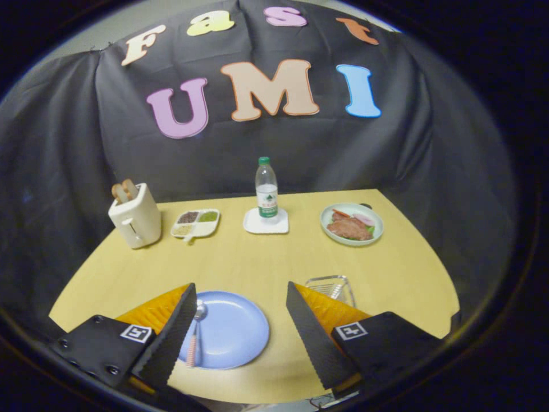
Give me the range from the camera to the divided dish located at <195, 223>. Measure in inches. Round it. Return JSON.
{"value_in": 23}
What's the range from the camera to the blue plate located at <233, 332>? Measure in inches. Round it. Return JSON.
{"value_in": 10}
Looking at this photo, what's the depth of the table located at <264, 269>? Measure in inches. Round it. Return JSON.
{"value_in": 17}
Estimate the camera's range to the spoon located at <193, 341>. Measure in inches. Round it. Return JSON.
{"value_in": 9}
Range to the spot at pixel <309, 129>? Measure in inches. Round it. Return JSON.
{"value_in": 28}
How far away from the viewer does the toaster located at <135, 217> sit? Measure in inches. Round it. Return JSON.
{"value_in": 17}
